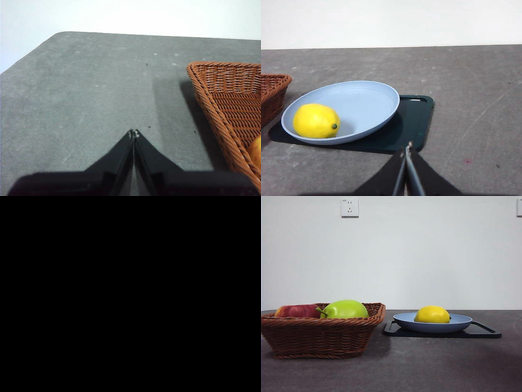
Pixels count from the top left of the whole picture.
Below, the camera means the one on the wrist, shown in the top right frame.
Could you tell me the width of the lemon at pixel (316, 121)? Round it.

7 cm

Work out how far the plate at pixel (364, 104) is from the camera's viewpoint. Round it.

41 cm

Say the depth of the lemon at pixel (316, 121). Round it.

30 cm

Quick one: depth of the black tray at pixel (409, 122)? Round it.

36 cm

